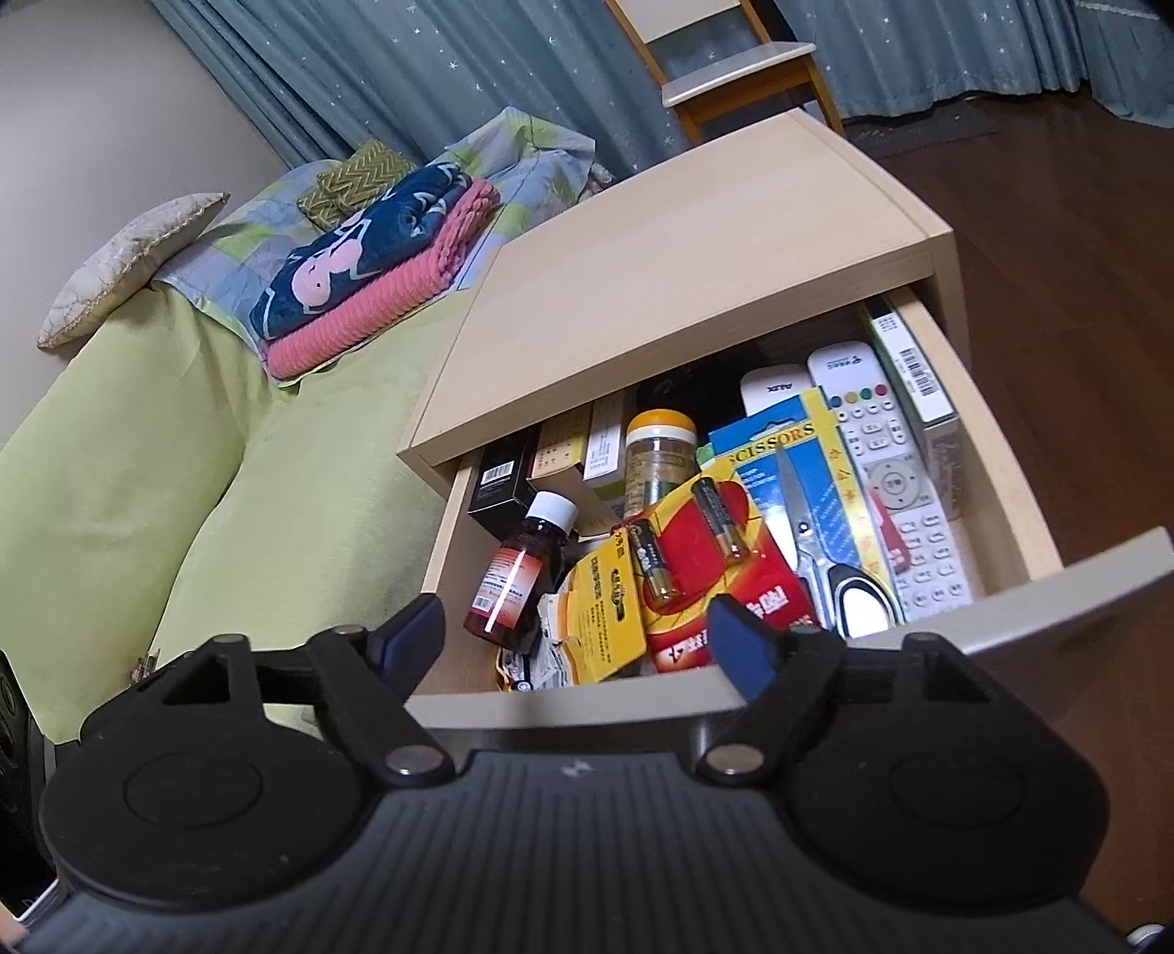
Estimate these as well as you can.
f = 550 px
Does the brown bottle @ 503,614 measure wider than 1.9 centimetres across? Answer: yes
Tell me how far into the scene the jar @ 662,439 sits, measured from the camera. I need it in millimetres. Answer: 318 millimetres from the camera.
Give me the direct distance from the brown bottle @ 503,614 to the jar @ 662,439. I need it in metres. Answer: I'd say 0.137 metres.
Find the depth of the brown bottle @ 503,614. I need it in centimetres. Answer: Depth: 30.6 centimetres.
